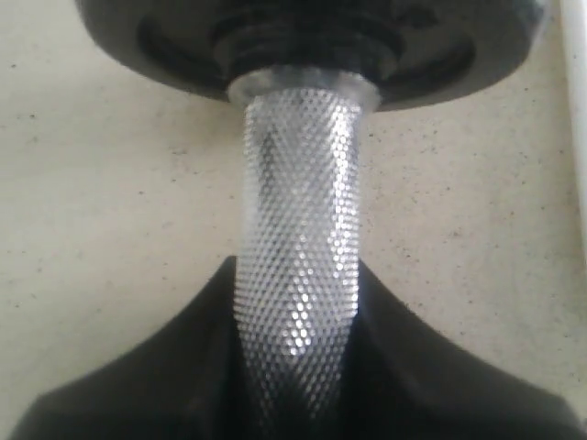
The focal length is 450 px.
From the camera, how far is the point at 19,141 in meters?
0.14

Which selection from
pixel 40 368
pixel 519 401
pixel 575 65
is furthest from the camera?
pixel 575 65

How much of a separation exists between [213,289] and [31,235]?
0.07 m

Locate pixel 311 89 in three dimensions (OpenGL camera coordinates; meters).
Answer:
(0.004, 0.021, -0.086)

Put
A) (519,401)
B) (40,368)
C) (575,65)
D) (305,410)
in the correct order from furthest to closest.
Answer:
1. (575,65)
2. (40,368)
3. (305,410)
4. (519,401)

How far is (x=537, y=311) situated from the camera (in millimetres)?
142

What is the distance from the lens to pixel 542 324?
14.1 cm

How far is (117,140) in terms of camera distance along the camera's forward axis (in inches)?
5.63

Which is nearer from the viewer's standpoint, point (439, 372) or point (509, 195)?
point (439, 372)

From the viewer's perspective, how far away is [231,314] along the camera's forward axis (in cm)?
9.1

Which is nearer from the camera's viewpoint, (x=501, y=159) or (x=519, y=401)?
(x=519, y=401)

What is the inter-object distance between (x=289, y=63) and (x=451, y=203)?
0.276 ft

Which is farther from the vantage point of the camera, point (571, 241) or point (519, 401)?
point (571, 241)

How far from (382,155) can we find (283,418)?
89mm

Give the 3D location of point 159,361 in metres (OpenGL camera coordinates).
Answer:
(-0.020, -0.025, -0.070)

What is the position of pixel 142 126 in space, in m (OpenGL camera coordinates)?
(-0.047, 0.023, -0.144)

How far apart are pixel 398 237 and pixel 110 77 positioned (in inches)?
4.16

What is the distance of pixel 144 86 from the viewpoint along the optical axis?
146 millimetres

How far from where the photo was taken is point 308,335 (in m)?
0.08

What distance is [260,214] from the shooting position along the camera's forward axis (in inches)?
3.46

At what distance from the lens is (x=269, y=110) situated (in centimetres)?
8.8

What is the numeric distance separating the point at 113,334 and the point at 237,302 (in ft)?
0.20
